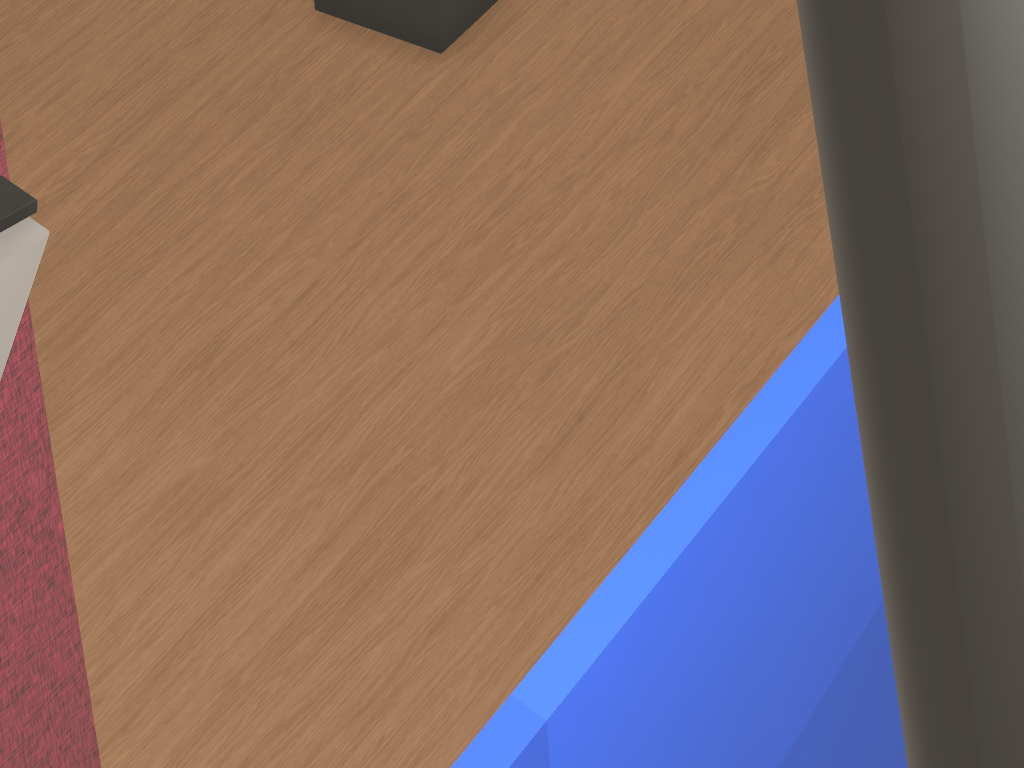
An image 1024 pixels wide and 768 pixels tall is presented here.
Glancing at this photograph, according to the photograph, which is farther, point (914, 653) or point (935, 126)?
point (914, 653)

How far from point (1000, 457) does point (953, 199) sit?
0.08m

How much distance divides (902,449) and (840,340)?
608 mm

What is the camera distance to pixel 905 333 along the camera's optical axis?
0.78 metres

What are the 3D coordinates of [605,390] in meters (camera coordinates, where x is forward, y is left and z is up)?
(2.951, -0.090, -0.006)

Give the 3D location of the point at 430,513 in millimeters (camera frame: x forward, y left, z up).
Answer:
(2828, 75, -119)

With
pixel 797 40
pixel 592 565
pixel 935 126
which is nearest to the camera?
pixel 935 126

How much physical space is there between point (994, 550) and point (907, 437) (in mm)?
40

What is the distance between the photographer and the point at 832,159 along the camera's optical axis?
2.512ft

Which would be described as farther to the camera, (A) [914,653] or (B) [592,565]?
(B) [592,565]

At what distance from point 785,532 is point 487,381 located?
154.8 centimetres

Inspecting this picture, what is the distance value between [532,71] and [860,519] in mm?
1872

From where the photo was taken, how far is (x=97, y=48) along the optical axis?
338.6cm

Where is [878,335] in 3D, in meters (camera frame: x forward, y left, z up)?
(0.787, -0.094, 0.012)

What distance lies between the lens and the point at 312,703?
265.4 centimetres

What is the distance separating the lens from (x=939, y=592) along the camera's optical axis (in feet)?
2.73

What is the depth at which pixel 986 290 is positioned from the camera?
2.494 ft

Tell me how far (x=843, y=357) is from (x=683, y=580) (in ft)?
0.49

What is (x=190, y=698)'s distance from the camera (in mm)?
2660

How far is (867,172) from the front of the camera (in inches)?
29.66

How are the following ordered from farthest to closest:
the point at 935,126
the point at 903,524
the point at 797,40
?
the point at 797,40 > the point at 903,524 > the point at 935,126

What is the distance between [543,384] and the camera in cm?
295.9

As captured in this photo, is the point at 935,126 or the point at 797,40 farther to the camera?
the point at 797,40
